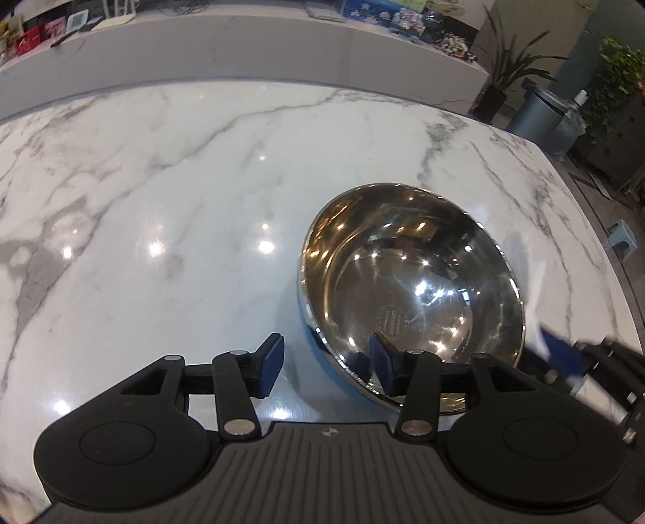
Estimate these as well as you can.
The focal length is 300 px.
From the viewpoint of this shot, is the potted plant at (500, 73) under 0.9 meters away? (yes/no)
no
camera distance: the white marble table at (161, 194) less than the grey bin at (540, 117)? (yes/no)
yes
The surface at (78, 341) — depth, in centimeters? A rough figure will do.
14 centimeters
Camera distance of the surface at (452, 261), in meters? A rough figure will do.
0.20 meters
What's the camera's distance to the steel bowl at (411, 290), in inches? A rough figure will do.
8 inches
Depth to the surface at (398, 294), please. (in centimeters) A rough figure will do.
19 centimeters
